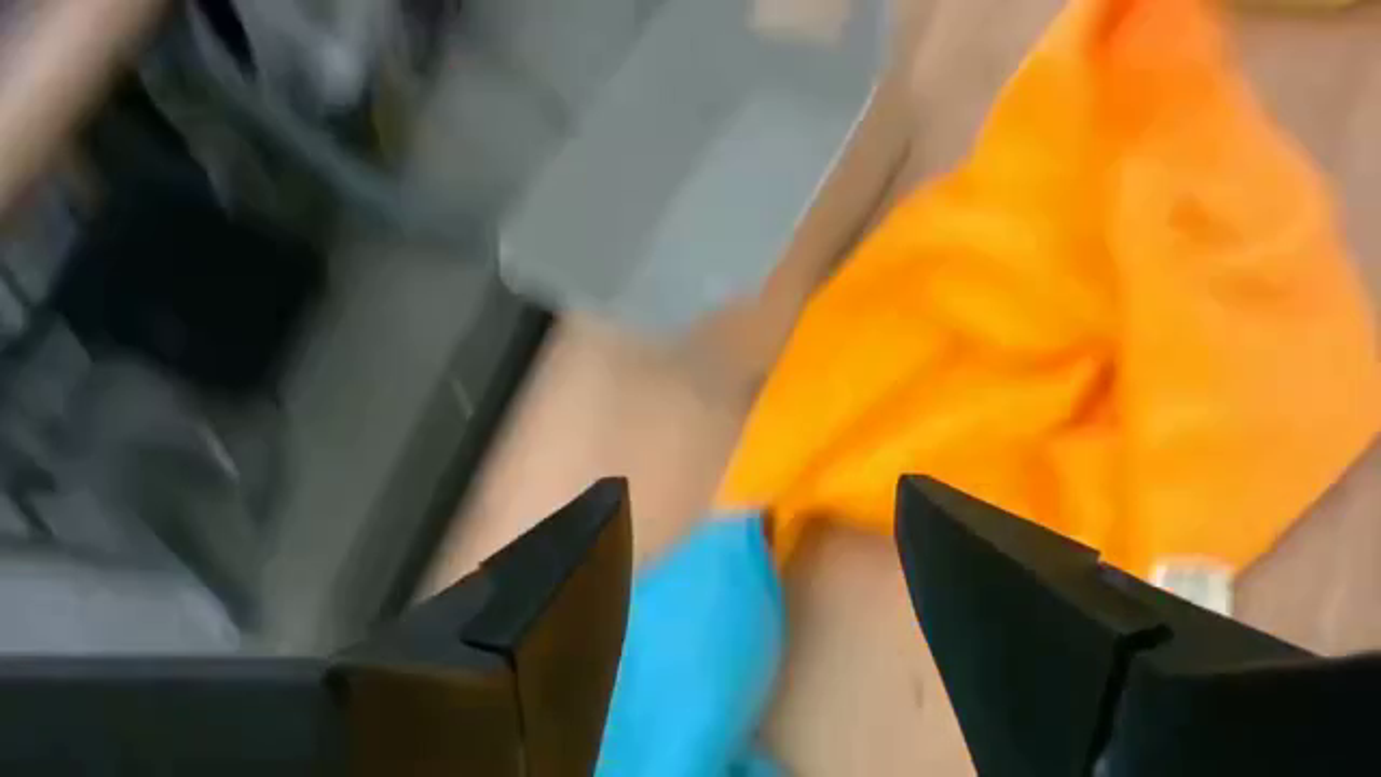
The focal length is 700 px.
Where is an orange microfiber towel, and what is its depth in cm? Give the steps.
Location: (1082, 346)
Opposite edges: (903, 203), (1279, 533)
Size in the image = √((1279 - 903)² + (533 - 203)²) = 500 px
Actual size ≈ 19.3 cm
Distance from the camera = focal length · actual size / size in the image = 700 · 19.3 / 500 = 27.0 cm
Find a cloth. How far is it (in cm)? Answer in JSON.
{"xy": [706, 611], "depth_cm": 27.2}
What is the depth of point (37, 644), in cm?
204.9
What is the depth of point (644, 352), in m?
0.390
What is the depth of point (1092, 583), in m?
0.069
